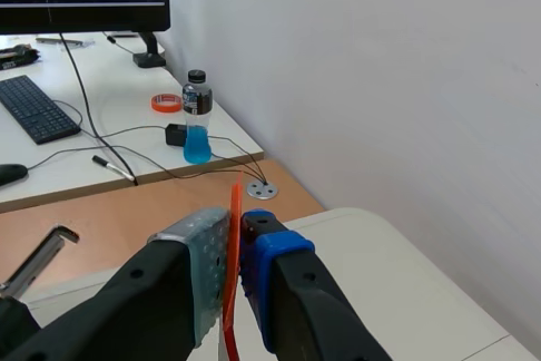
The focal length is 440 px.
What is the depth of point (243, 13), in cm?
110.1
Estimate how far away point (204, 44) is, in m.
1.350
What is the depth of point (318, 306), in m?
0.078
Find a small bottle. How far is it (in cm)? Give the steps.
Pixel: (196, 93)
Endpoints: (197, 70), (197, 163)
Span in pixels = 163 - 70 = 93 px
Actual span ≈ 22.1 cm
Distance from the camera = focal length * actual span / span in pixels = 440 * 22.1 / 93 = 104.6 cm
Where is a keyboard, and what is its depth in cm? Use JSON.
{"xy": [40, 117], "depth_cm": 112.4}
